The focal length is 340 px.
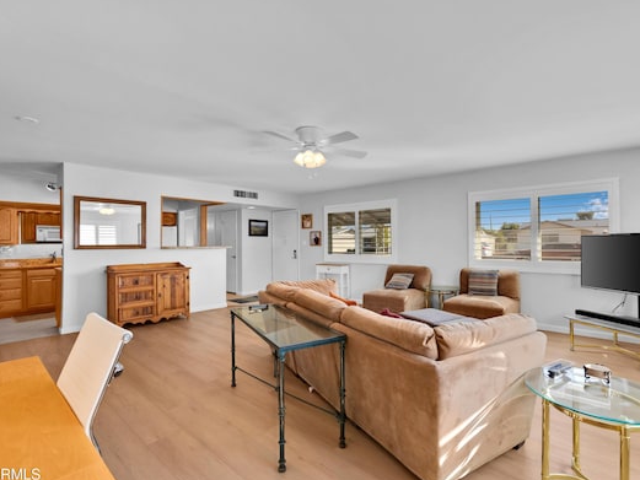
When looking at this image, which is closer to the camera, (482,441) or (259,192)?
(482,441)

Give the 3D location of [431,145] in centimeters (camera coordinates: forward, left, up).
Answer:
(383, -128, 108)

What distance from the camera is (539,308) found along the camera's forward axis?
181 inches

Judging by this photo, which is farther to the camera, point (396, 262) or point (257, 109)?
point (396, 262)

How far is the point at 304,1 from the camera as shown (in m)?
1.56

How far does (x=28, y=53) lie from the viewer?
2.07m

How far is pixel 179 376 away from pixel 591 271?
457 centimetres

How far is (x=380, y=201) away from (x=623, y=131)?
378cm

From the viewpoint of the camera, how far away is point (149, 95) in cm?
260

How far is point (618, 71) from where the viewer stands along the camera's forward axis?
2.08m

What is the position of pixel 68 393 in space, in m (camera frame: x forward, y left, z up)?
(1.45, 0.99, -0.61)

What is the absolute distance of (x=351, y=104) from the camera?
270 cm

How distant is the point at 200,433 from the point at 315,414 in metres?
0.77

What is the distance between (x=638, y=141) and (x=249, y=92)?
13.7 feet

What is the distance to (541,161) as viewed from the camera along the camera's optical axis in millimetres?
4529

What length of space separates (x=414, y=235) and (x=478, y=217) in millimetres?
1154

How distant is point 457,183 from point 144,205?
4.97 m

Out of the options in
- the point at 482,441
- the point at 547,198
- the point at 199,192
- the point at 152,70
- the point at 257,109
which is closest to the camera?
the point at 482,441

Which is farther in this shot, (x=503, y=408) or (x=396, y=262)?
(x=396, y=262)

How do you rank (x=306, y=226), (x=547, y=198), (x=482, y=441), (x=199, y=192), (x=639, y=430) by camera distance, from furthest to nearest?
(x=306, y=226), (x=199, y=192), (x=547, y=198), (x=482, y=441), (x=639, y=430)

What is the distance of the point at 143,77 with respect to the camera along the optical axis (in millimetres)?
2326

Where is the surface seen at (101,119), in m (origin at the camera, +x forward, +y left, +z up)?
(3.13, 1.88, 1.05)

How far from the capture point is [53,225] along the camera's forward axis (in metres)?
6.78
